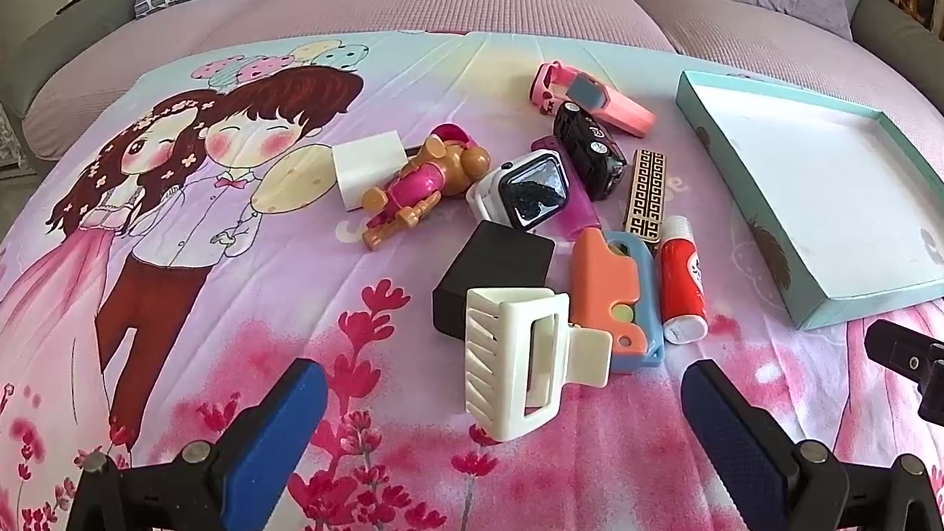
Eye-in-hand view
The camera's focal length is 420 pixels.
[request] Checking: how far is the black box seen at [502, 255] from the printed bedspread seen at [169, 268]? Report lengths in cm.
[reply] Approx. 20.2 centimetres.
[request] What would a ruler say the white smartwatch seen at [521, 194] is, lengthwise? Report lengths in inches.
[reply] Approx. 1.9 inches.
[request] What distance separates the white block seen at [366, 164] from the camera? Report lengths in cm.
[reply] Approx. 22.4 centimetres.
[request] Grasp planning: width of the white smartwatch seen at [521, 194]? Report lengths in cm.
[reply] Approx. 3.5 centimetres.
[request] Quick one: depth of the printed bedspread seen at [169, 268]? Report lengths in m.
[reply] Approx. 0.194 metres.
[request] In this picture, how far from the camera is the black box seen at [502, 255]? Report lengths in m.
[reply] Approx. 0.183 metres.
